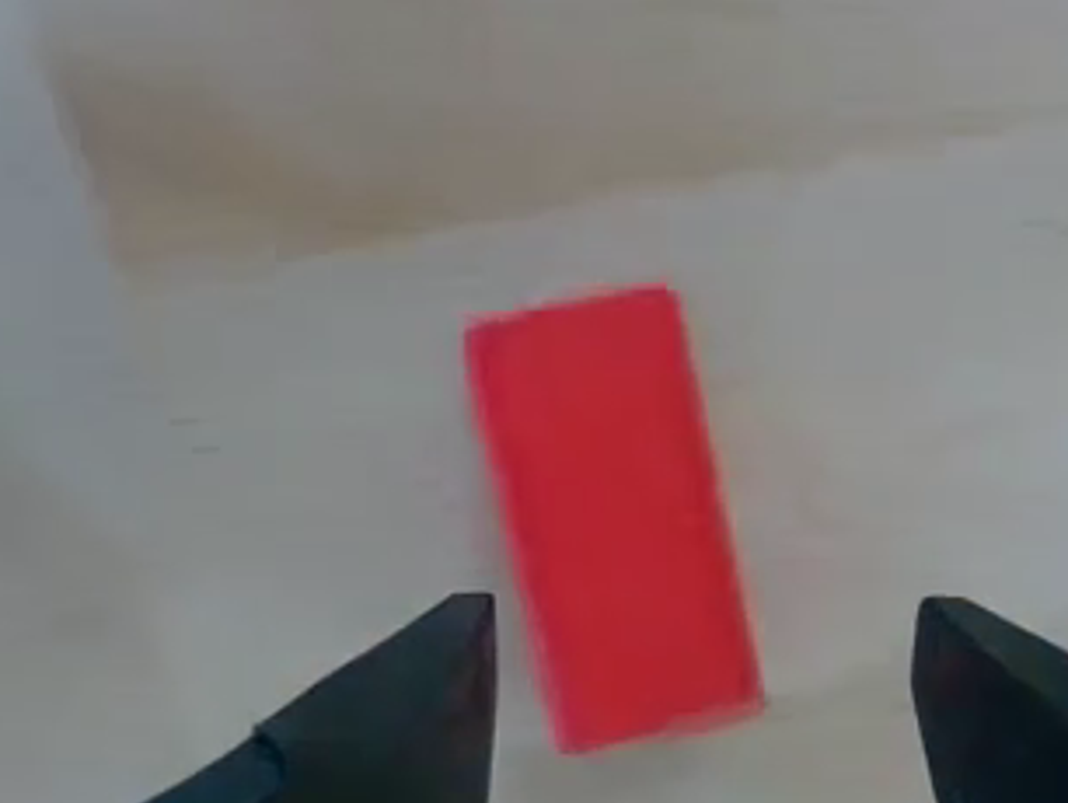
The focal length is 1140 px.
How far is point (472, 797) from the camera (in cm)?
9.4
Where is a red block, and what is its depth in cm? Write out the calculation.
Position in the image: (584, 375)
Endpoints: (567, 305), (657, 733)
Apparent size = √((657 - 567)² + (733 - 305)²) = 437 px
True size ≈ 6.0 cm
Distance = focal length × true size / apparent size = 1140 × 6.0 / 437 = 15.7 cm
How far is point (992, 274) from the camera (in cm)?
16.4
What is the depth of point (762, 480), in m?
0.174
